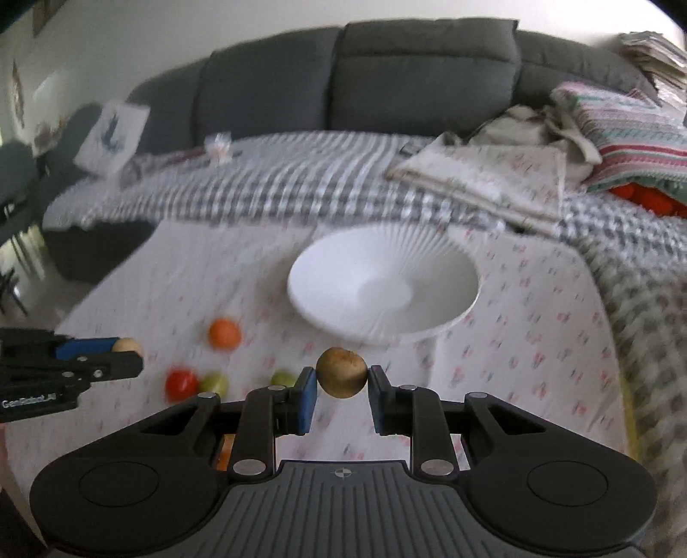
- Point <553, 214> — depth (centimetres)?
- 40.9 cm.
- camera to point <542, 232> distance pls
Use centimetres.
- 41.5 cm.
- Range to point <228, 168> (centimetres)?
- 66.9 cm.
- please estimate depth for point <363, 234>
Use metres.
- 0.431 m.
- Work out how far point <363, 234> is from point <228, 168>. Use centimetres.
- 43.6 cm.
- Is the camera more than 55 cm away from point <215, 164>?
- Yes.
